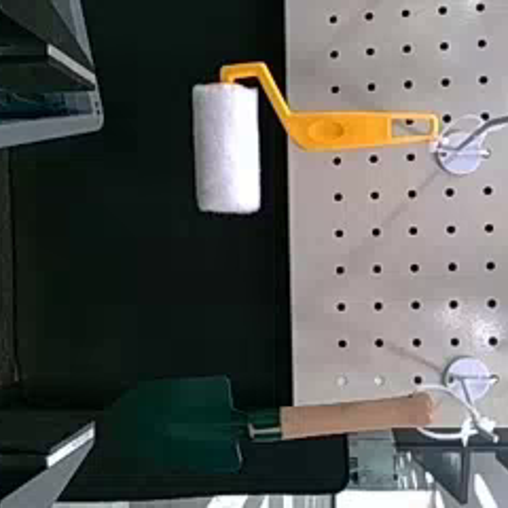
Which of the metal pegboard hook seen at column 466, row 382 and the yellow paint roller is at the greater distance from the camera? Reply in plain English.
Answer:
As for the metal pegboard hook seen at column 466, row 382 and the yellow paint roller, the farther away is the metal pegboard hook.
